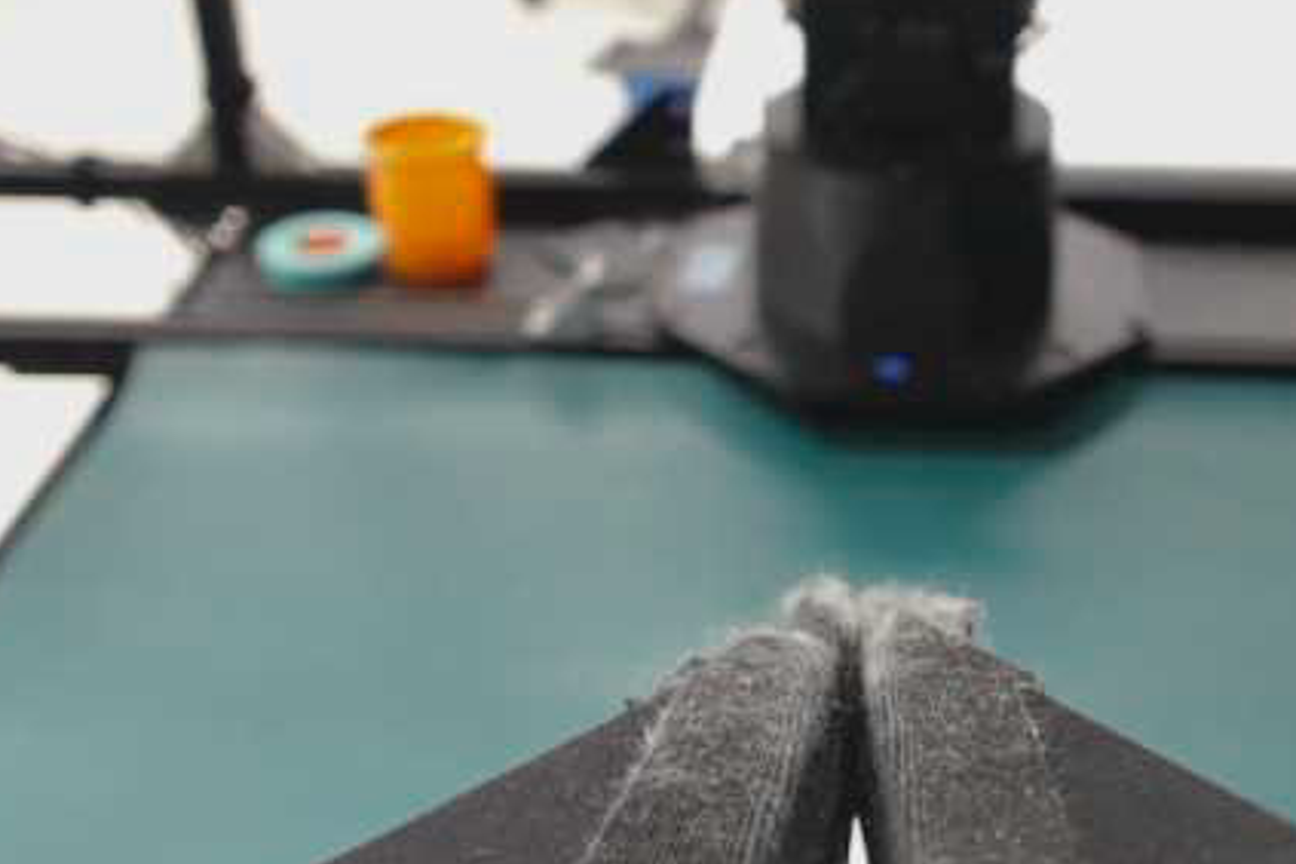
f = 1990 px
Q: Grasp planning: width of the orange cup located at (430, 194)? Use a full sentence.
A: Width-wise, the orange cup located at (430, 194) comes in at 55 millimeters.
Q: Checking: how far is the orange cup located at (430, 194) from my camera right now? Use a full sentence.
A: Looking through the camera, the orange cup located at (430, 194) is about 883 millimeters away.
